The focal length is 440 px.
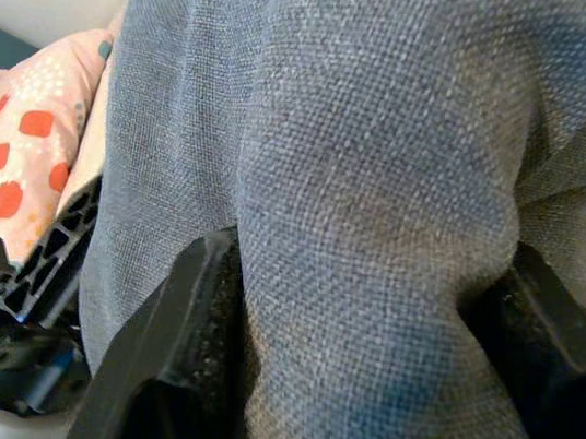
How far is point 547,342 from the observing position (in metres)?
0.06

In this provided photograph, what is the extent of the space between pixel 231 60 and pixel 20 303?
10.6cm

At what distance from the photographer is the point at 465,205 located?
0.213 ft

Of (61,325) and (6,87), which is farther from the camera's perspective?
(6,87)

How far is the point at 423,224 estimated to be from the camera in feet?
0.21

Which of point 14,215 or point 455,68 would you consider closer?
point 455,68

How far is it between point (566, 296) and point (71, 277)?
0.459 feet

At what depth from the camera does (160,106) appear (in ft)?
0.38

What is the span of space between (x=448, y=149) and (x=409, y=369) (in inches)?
1.22

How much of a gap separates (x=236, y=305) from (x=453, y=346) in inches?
1.26

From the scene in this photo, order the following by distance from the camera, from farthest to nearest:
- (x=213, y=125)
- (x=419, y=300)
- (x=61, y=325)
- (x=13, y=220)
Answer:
(x=13, y=220), (x=61, y=325), (x=213, y=125), (x=419, y=300)

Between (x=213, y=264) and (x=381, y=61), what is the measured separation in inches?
1.59

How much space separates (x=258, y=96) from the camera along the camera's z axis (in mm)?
72

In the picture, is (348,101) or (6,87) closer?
(348,101)

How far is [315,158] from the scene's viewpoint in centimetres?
6.4

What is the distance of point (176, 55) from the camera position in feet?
0.38

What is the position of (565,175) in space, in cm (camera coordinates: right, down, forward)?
(5.8, -0.9, 9.3)

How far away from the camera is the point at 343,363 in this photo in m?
0.06

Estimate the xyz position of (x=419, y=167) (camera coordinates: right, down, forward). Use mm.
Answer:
(18, -7, 63)

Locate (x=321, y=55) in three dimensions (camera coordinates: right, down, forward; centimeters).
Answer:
(0.4, -2.5, 6.6)

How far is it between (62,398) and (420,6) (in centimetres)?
15.1

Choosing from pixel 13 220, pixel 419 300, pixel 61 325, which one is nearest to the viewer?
pixel 419 300

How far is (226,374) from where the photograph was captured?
6.3 centimetres
